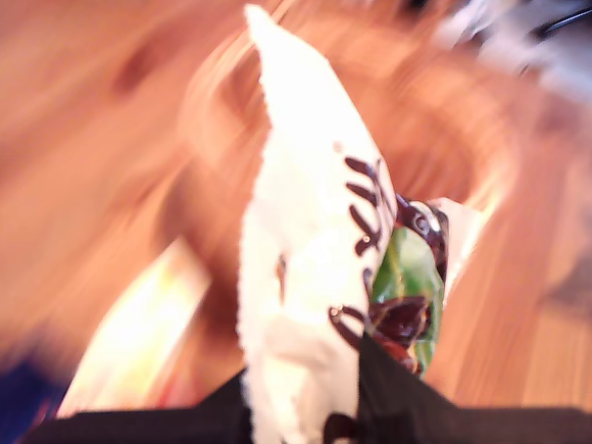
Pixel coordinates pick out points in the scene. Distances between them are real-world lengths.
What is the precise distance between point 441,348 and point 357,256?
0.283m

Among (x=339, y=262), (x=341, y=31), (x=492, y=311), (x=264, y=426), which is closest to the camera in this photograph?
(x=264, y=426)

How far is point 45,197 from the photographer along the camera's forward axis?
38.0cm

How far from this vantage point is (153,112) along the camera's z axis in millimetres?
456

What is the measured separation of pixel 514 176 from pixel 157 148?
13.94 inches

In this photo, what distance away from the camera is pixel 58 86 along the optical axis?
460mm

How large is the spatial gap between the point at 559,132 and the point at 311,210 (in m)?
0.529

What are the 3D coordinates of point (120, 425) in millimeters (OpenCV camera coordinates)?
(-21, 24, 57)

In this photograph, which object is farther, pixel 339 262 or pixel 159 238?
pixel 159 238

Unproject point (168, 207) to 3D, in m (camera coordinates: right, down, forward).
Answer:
(-0.106, -0.012, 0.390)

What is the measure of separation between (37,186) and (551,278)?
441mm

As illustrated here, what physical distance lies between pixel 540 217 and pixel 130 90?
422mm

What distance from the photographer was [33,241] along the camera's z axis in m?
0.355

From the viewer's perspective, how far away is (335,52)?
0.556 meters

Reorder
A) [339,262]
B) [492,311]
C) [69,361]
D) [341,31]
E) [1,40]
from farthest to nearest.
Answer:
1. [341,31]
2. [1,40]
3. [492,311]
4. [69,361]
5. [339,262]

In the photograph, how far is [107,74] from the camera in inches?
18.90

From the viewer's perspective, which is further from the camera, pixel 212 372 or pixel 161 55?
pixel 161 55

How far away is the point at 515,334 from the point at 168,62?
0.430 metres

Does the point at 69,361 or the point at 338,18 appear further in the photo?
the point at 338,18

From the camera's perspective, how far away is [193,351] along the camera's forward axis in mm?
319

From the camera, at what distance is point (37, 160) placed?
1.315ft

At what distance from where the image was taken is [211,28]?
1.816ft

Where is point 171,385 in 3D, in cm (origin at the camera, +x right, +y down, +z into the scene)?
(-8.0, 10.6, 30.3)
